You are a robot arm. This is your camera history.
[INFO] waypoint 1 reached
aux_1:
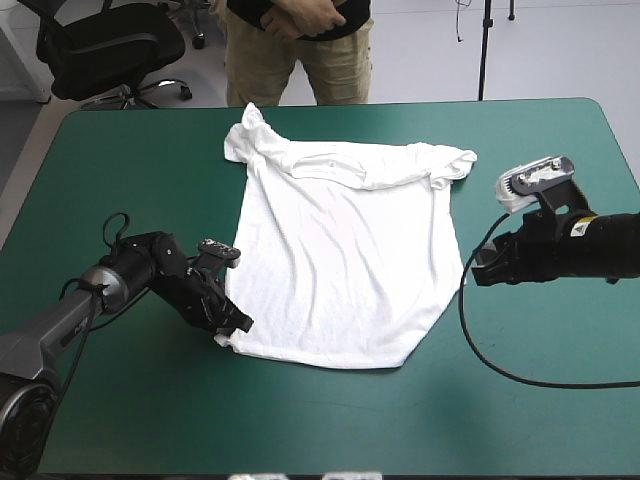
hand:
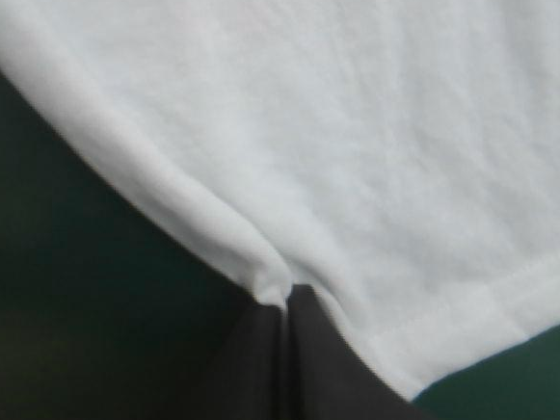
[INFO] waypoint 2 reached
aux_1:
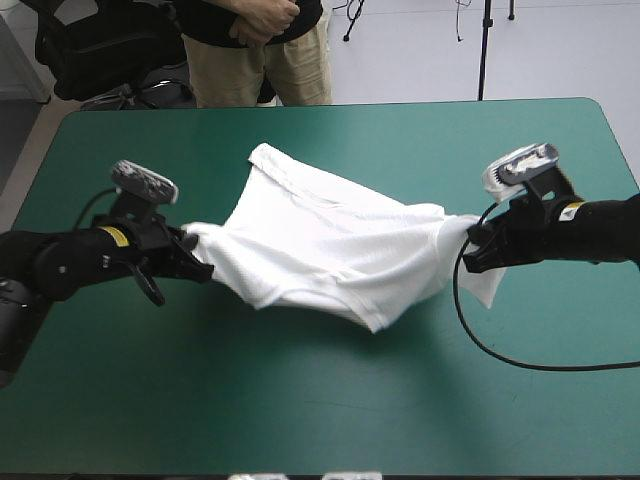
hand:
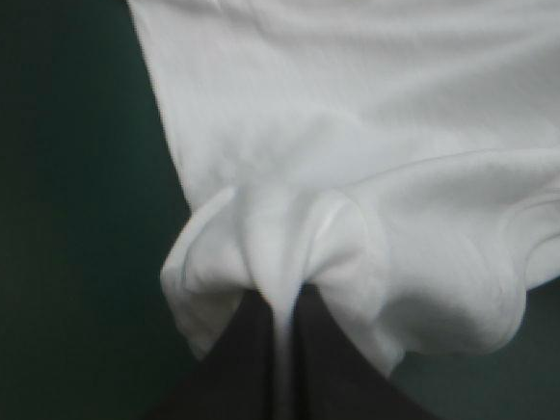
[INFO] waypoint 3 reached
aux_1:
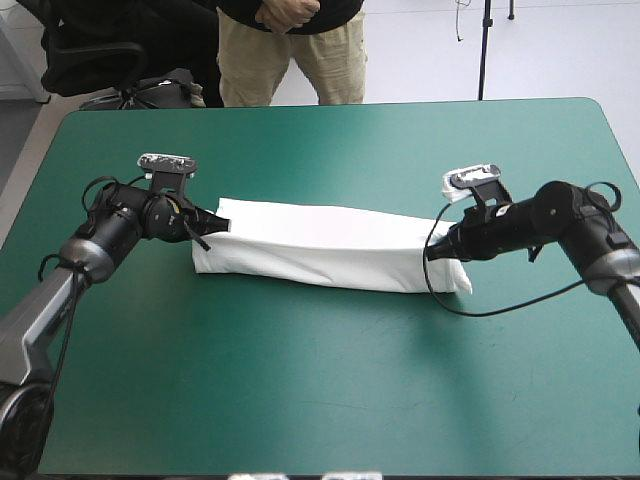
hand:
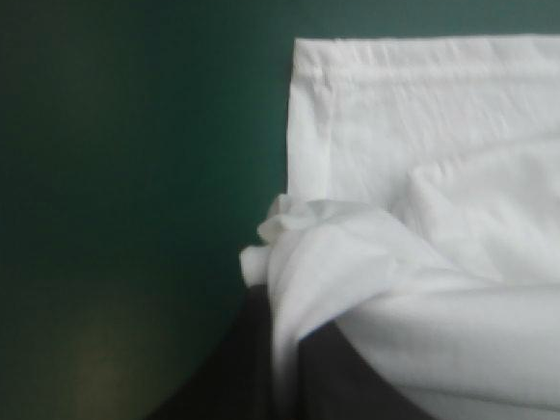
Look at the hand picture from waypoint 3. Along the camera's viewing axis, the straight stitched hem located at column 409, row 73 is 9in out.
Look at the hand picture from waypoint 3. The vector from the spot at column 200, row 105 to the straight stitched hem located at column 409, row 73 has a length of 4in.
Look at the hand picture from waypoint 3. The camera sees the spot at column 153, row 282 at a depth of 9in.
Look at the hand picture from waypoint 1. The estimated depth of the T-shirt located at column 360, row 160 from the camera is 4in.
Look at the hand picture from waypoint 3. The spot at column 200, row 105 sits 9in from the camera.
